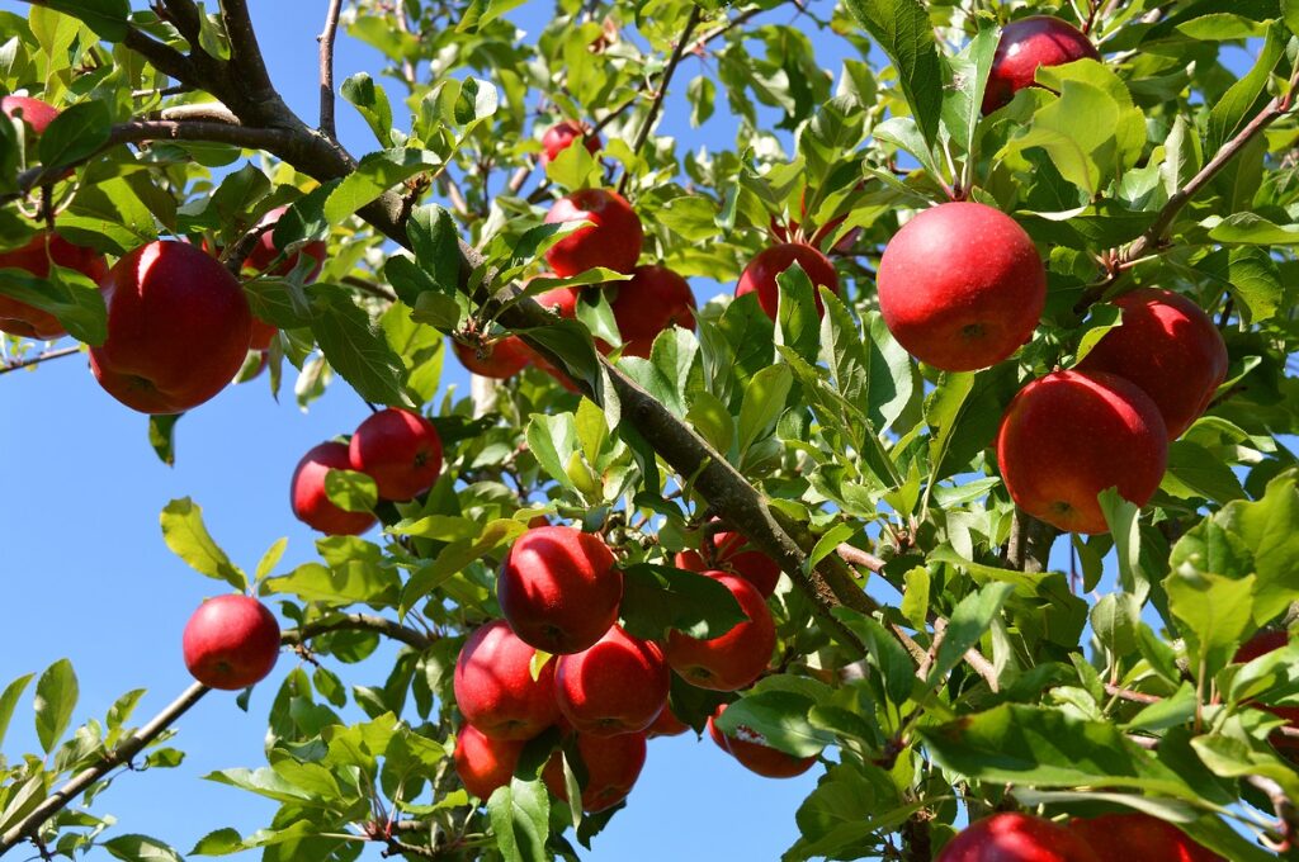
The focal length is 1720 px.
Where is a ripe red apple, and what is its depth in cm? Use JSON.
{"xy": [1080, 446], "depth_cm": 83.2}
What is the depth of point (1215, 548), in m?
0.738
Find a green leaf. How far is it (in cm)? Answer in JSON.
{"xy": [675, 602], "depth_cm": 91.5}
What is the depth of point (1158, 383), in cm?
87.1
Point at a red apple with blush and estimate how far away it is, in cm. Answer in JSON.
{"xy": [230, 643], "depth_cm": 124.6}
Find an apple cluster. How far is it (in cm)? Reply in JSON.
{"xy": [601, 667], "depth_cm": 95.0}
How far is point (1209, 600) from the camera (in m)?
0.707
